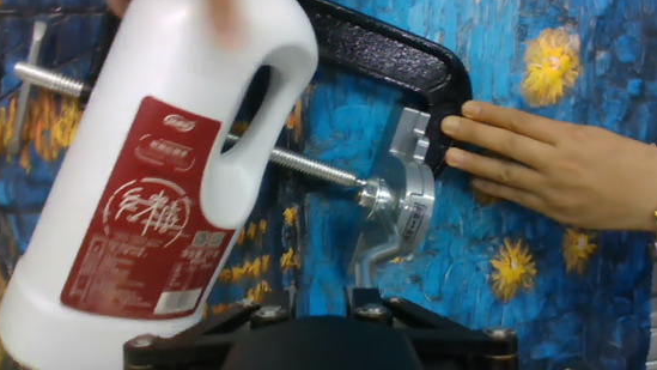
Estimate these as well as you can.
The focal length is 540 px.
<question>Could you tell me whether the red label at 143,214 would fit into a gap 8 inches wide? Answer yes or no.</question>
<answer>yes</answer>
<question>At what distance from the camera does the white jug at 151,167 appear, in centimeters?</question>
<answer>30.7</answer>
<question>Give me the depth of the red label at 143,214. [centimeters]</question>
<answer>31.4</answer>
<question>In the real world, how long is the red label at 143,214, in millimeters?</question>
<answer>134</answer>
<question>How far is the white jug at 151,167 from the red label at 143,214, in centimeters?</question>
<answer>3.0</answer>
